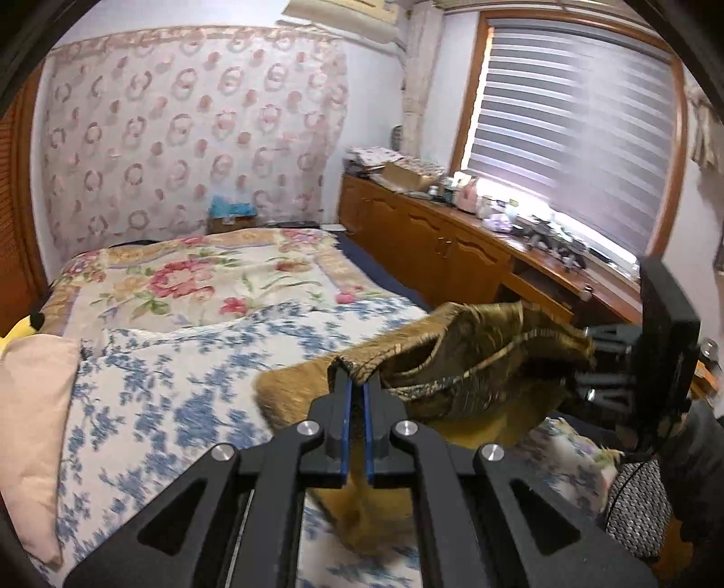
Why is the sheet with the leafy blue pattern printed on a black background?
The background of that blue-patterned sheet is actually white, not black.
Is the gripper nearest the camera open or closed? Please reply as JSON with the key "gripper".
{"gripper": "closed"}
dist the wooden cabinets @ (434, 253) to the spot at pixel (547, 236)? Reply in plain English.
That's roughly 2.1 feet.
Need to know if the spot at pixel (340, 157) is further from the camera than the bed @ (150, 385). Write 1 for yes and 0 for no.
1
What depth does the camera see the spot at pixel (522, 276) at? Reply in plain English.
3.7 feet from the camera.
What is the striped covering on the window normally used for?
Blocking light and giving privacy
